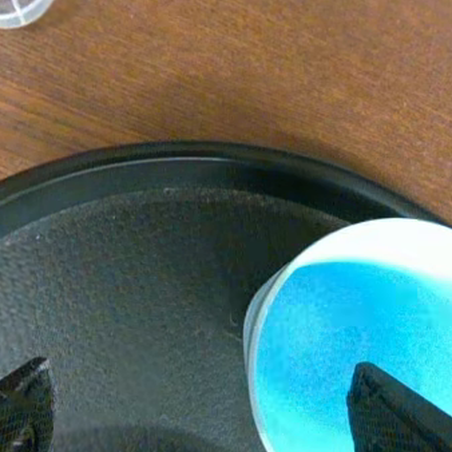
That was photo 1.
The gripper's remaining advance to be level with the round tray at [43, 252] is 9.9 centimeters.
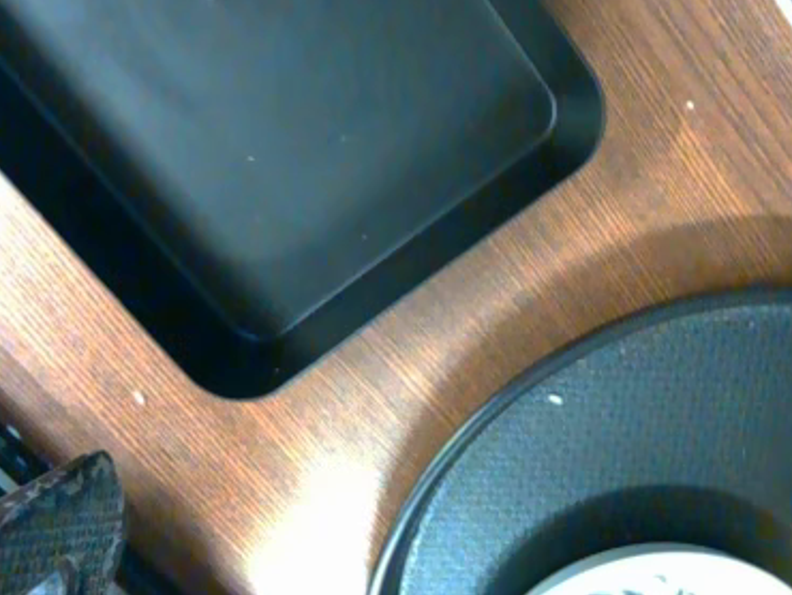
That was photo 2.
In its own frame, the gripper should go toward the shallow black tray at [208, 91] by 10.5 centimeters left and 0.4 centimeters up.
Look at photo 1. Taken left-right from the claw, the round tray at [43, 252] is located 7.0 centimeters left.
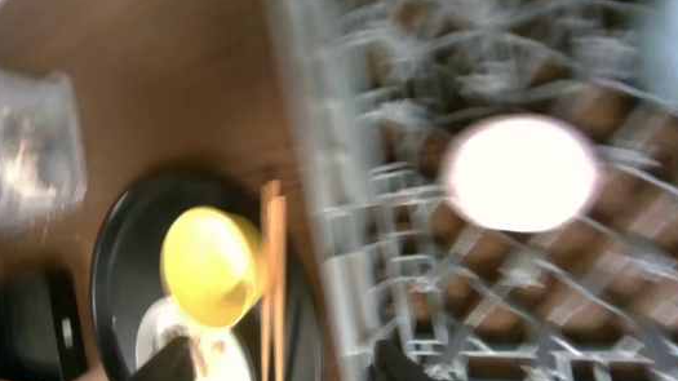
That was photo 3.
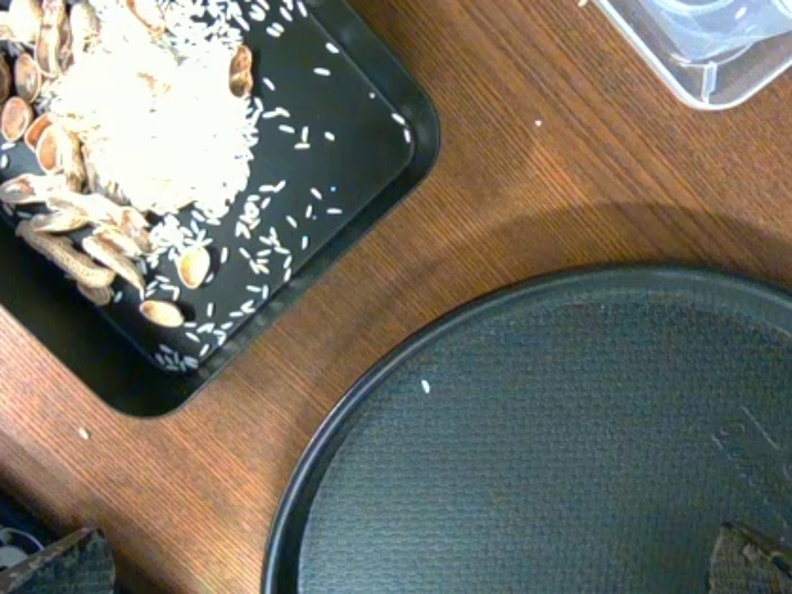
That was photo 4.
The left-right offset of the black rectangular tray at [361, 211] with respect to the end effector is 2.6 centimeters left.
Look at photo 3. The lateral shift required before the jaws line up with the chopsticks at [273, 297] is 0.8 centimeters left.
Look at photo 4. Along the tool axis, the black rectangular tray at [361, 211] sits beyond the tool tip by 21.7 centimeters.
